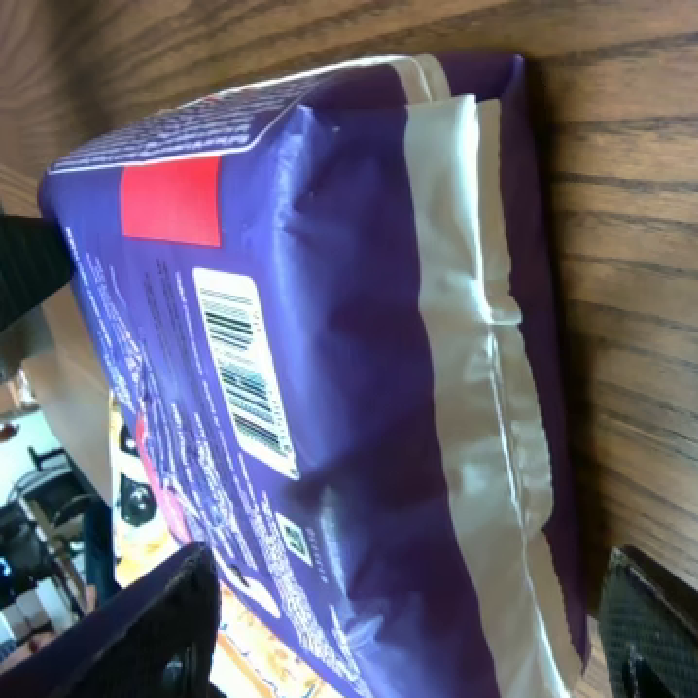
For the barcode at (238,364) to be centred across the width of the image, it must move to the right.
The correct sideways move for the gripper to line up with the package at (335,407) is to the left.
